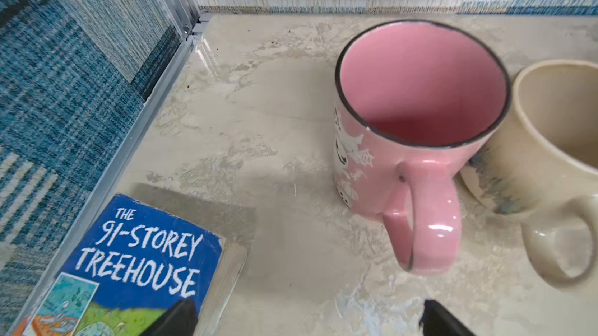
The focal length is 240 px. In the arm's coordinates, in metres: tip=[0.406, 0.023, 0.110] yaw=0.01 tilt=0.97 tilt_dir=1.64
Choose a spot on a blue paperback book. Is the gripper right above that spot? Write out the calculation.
Blue paperback book: at (137, 264)
Where the gripper would land: (317, 291)
Offset right in the picture ≈ -0.131 m
Offset up in the picture ≈ 0.018 m
Picture right, in the arm's axes = (cos(yaw), sin(yaw)) = (cos(0.01), sin(0.01)) = (1.000, 0.010)
Picture up, in the arm's axes = (-sin(yaw), cos(yaw)) = (-0.010, 1.000)
Move = offset right · picture right + offset up · picture up = -0.131 · (1.000, 0.010) + 0.018 · (-0.010, 1.000) = (-0.131, 0.017) m
Goal = tip + move = (0.406, 0.023) + (-0.131, 0.017) = (0.275, 0.040) m
Distance to move = √((-0.131)² + 0.017²) = 0.132 m
Lined up (within 0.02 m)? 0.132 ≥ 0.02, so no
